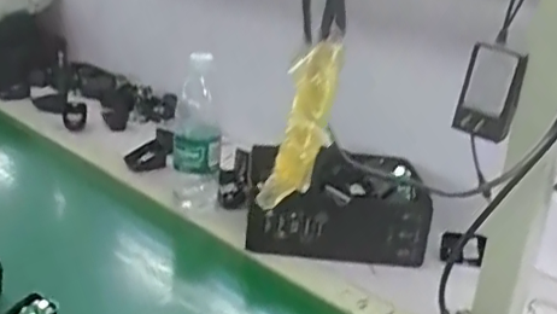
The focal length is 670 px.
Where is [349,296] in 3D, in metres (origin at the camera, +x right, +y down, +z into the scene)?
(0.085, 0.167, 0.809)

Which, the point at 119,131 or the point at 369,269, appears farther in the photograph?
the point at 119,131

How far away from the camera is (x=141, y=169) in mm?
1175

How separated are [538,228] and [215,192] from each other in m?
0.53

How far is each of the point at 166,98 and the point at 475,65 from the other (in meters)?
0.94

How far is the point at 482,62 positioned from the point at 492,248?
0.565 ft

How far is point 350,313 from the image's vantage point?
76.3 cm

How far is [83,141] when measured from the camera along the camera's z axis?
1.36 m

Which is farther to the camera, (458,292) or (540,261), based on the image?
(540,261)

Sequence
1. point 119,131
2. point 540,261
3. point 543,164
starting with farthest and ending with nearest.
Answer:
1. point 119,131
2. point 540,261
3. point 543,164

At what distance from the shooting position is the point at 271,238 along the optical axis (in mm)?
878

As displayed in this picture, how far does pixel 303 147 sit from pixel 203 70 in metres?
0.70

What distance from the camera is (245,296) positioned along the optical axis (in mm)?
887

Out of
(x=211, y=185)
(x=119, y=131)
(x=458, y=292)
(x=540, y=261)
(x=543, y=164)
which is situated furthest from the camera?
(x=119, y=131)

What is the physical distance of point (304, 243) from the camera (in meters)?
0.89

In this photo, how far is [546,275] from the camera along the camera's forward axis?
921 mm

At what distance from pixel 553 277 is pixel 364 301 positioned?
0.29 metres

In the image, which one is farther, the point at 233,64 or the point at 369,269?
the point at 233,64

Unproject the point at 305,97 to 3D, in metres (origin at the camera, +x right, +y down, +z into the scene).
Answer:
(0.011, -0.025, 0.278)

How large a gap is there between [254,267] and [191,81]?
0.28 m

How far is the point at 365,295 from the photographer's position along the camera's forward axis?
821 mm

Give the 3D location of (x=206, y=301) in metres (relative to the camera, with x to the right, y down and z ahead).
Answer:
(-0.100, 0.201, 0.939)

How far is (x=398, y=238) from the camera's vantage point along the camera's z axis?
2.876 feet
